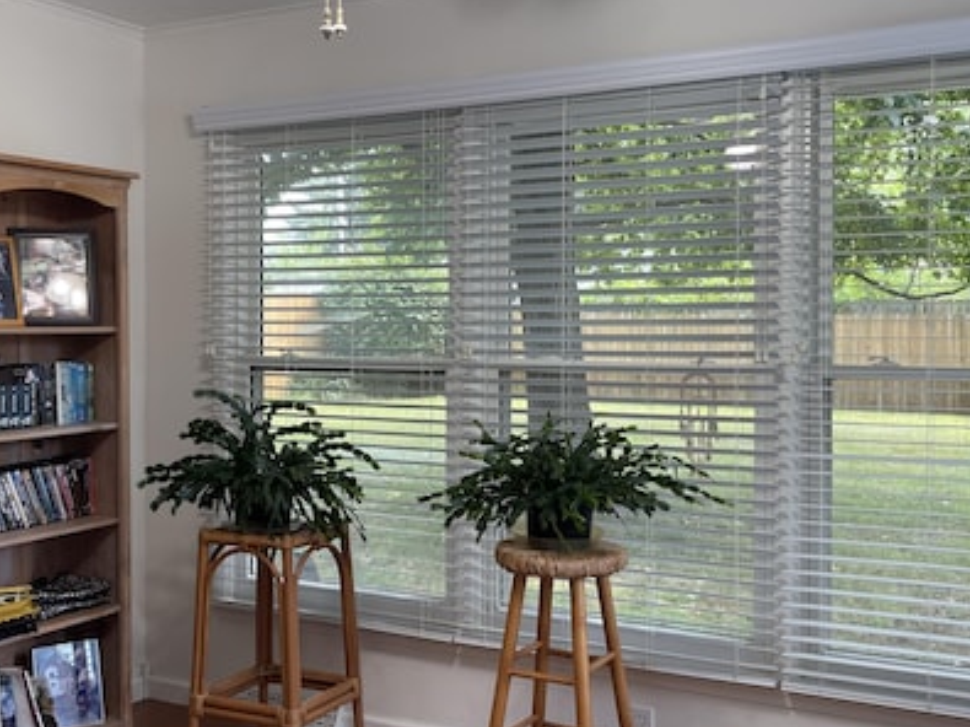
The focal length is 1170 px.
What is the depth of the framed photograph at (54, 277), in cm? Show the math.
Endpoints: (53, 230), (53, 325)
Actual size ~ 30.6 cm
Size in the image = 325 - 230 = 95 px
Distance from the camera = focal length * actual size / size in the image = 1170 * 30.6 / 95 = 376.9 cm
